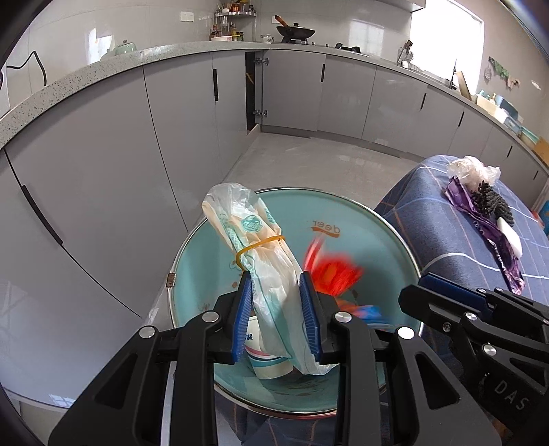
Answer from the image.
Out of the teal basin located at 359,223 and pixel 430,166, closest to the camera is the teal basin located at 359,223.
The segment joining pixel 333,334 and the teal basin located at 359,223 has a length of 174 mm.
Relative to the camera, pixel 333,334 sits at a depth of 70 mm.
The camera is separated from the white bag located at 264,260 by 120 mm.
